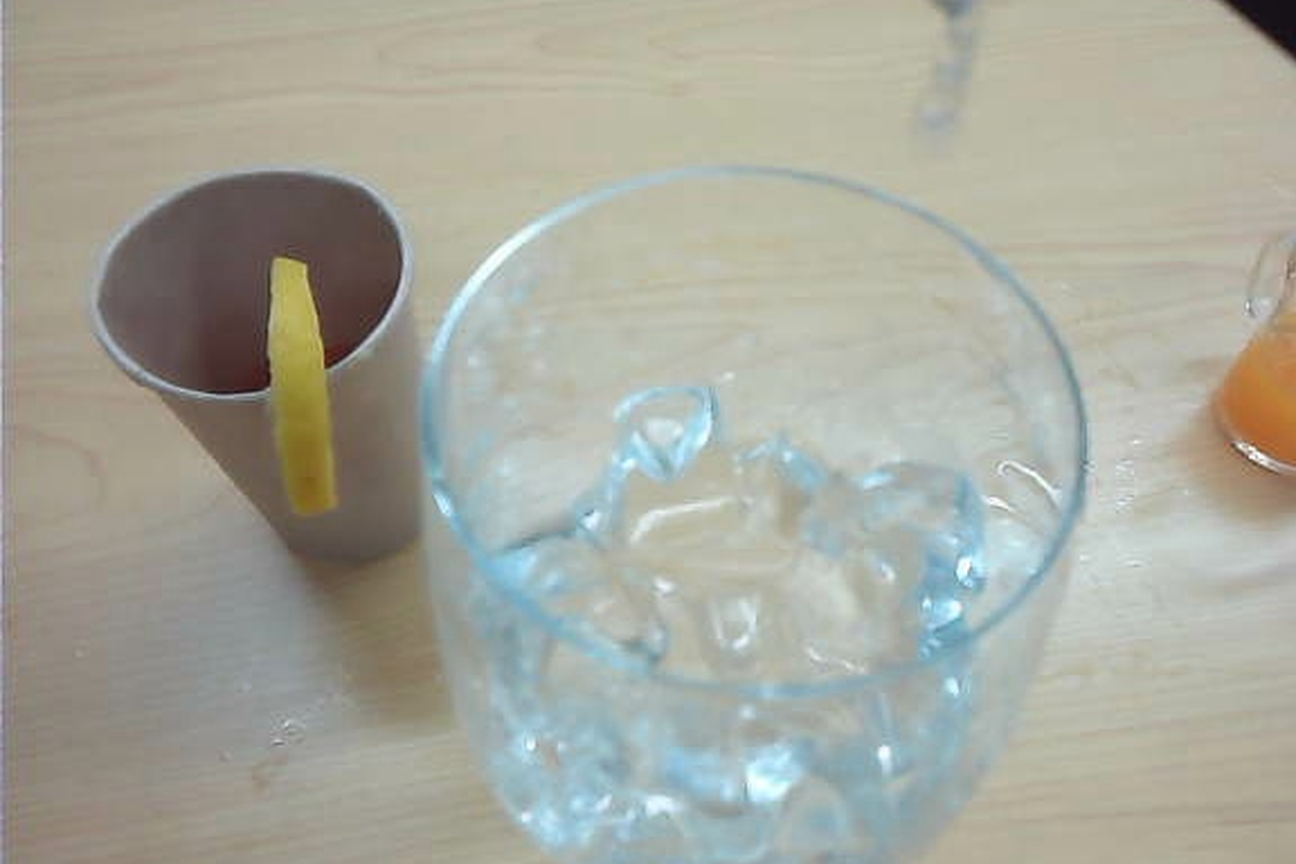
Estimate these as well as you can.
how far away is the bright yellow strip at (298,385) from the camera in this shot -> 200 mm
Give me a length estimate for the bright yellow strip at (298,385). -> 54 mm
